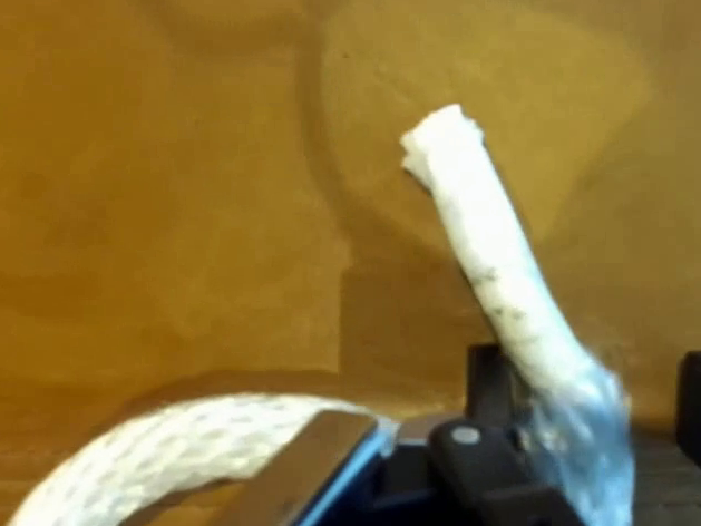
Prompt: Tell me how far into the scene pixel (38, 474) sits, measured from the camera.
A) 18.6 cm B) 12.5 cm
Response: A)

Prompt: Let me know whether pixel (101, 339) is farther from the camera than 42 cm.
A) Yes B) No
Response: B)

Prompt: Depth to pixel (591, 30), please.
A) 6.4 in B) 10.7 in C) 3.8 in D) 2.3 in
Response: A)

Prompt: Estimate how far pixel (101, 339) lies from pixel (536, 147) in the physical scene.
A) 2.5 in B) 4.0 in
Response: B)

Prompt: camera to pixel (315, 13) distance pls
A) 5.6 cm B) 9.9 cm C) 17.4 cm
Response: C)

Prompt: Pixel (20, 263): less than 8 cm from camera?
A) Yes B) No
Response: B)

